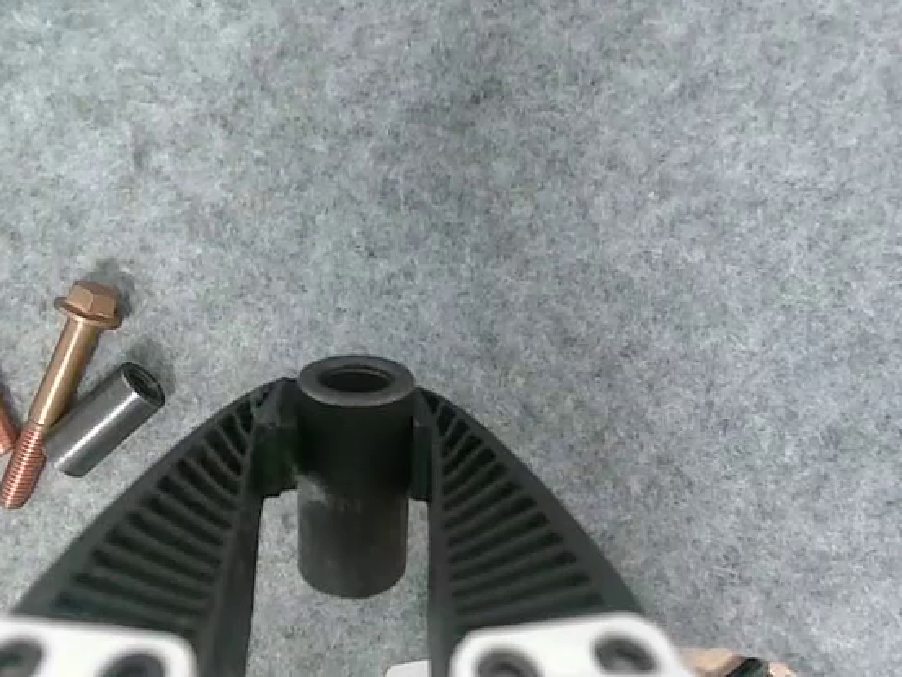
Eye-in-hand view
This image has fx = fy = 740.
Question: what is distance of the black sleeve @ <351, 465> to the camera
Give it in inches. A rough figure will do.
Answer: It's about 5 in away.

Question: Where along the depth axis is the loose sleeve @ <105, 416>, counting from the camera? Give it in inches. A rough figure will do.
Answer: That's 9 in.

